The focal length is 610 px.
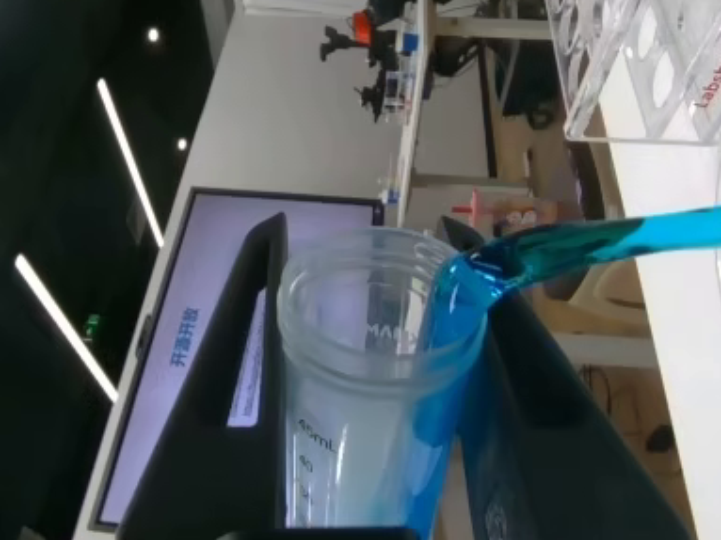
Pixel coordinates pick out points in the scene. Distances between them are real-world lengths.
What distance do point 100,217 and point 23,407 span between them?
1762mm

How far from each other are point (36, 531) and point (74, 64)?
387.5cm

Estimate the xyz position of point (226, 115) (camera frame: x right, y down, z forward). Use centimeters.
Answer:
(-95.6, -109.7, 425.0)

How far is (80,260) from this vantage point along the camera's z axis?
16.734 feet

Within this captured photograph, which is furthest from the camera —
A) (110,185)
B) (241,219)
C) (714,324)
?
(110,185)

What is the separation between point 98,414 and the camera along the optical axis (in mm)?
5514

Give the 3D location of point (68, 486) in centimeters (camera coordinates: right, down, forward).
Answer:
(-257.3, 191.0, 515.8)

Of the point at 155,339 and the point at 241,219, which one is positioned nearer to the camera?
the point at 155,339

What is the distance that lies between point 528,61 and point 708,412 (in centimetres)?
274.3

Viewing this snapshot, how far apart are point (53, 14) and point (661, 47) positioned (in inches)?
208.62

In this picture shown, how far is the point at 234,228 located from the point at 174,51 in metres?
3.647

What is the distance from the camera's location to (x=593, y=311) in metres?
1.349

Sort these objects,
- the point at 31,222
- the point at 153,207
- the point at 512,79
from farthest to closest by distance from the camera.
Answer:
the point at 153,207
the point at 31,222
the point at 512,79

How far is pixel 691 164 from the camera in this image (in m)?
0.331

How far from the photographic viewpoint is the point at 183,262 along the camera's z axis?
128.72 inches

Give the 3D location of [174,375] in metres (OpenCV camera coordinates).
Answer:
(-0.917, 0.518, 2.922)

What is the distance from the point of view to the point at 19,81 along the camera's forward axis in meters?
4.281

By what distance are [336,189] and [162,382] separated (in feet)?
5.476

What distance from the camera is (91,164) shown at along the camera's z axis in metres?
5.129

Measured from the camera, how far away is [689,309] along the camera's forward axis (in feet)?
1.048

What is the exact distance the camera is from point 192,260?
129.06 inches

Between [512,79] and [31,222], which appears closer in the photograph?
[512,79]

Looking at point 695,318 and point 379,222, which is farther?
point 379,222
